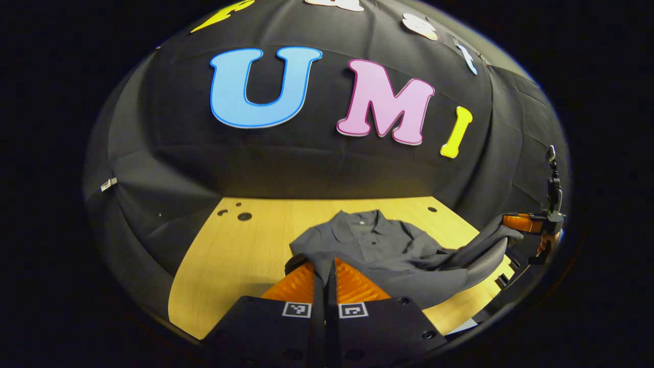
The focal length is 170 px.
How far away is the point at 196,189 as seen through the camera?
50.9cm

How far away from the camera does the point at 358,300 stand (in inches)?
2.88

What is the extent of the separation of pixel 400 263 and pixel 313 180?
1.410 ft

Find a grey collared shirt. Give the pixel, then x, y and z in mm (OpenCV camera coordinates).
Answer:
(380, 245), at (159, 195, 437)

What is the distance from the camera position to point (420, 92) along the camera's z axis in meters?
0.429

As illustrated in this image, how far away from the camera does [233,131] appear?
410mm

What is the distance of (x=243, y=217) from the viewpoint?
0.516 m

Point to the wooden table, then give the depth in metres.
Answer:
[230,250], 0.354 metres

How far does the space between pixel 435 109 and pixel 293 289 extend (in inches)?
28.99

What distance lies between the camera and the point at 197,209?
1.725 feet

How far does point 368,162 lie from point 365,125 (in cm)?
15.7

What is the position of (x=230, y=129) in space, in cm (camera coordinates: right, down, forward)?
(-29.1, -19.8, 40.3)

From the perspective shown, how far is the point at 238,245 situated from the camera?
38.5 centimetres

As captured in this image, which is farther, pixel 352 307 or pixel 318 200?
pixel 318 200

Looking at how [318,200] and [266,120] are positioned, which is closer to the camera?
[266,120]

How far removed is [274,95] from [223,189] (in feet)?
1.458

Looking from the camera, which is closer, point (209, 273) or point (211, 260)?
point (209, 273)

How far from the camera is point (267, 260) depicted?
0.351 metres

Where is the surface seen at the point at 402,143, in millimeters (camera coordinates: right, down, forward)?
(285, -186, 549)
